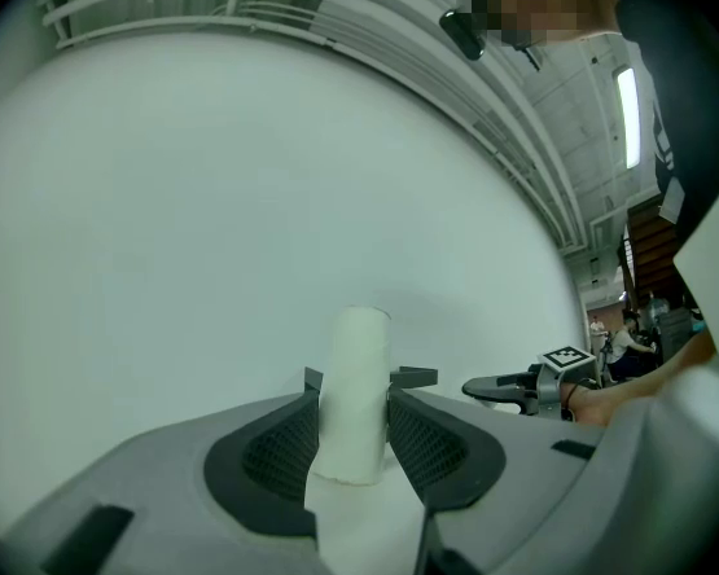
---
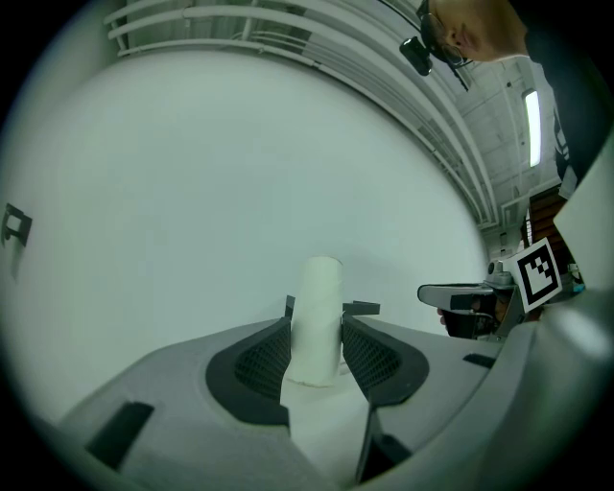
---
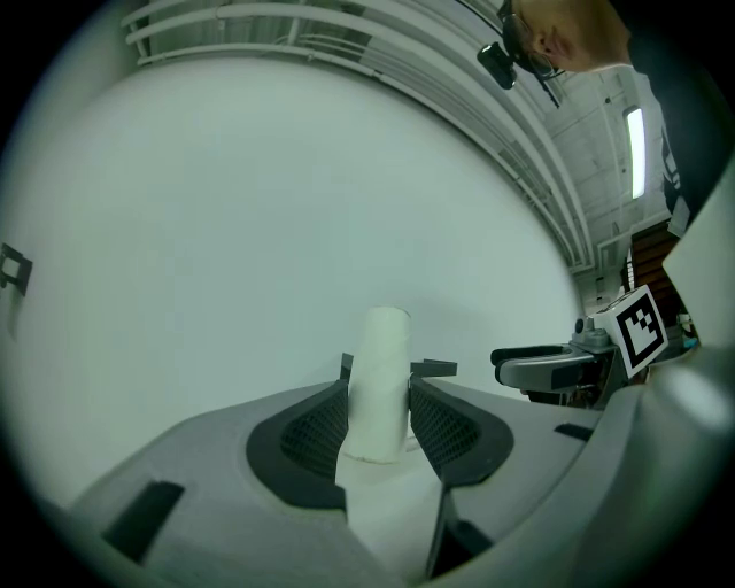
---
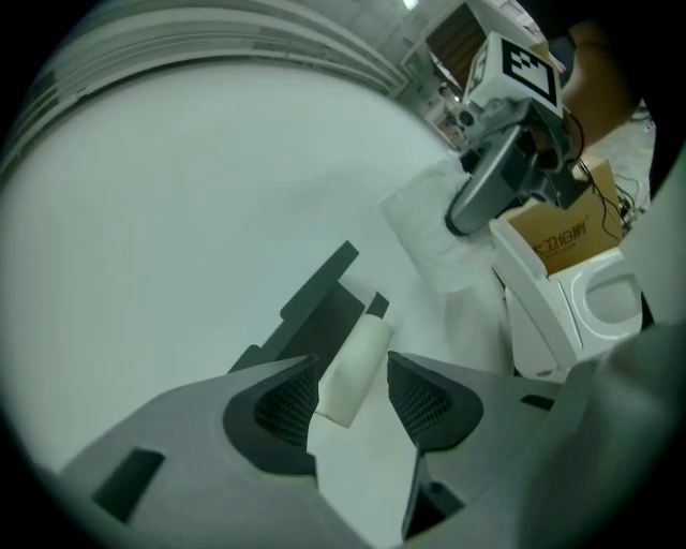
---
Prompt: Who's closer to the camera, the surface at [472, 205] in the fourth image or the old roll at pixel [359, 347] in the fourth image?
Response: The surface at [472, 205] in the fourth image sits closer.

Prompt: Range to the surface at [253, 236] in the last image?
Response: It's about 8.7 inches away.

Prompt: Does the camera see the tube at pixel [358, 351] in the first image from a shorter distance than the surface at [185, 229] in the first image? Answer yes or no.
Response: Yes

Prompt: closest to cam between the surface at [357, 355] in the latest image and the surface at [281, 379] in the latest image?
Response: The surface at [281, 379] in the latest image is the nearer one.

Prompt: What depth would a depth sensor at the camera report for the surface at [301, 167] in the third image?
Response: Close to 13.2 inches.

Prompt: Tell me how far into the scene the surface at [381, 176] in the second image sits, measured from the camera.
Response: Roughly 22.2 inches.

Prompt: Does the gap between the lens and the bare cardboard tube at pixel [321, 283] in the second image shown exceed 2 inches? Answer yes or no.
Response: Yes

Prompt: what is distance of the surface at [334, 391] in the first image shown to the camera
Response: Approximately 4.3 inches.

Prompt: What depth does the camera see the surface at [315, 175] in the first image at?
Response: Roughly 14.8 inches.

